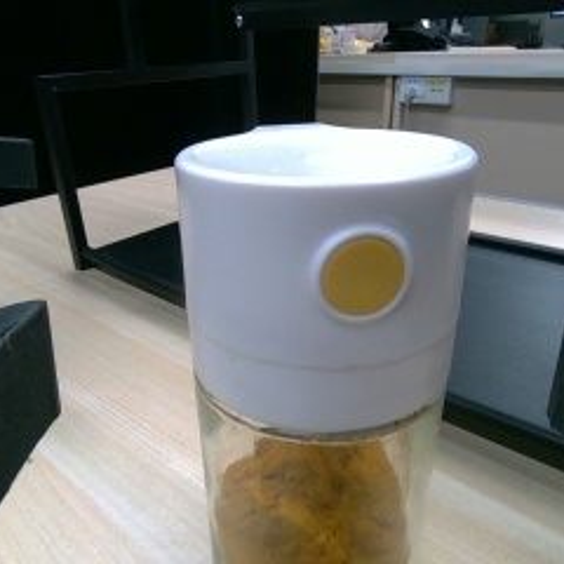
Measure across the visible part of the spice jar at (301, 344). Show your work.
Physical size ≈ 5.3 cm
Opposite edges: (193, 344), (452, 344)
Apparent size = 452 - 193 = 259 px
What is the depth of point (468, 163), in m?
0.09
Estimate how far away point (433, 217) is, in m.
0.09
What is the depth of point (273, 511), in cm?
11.3
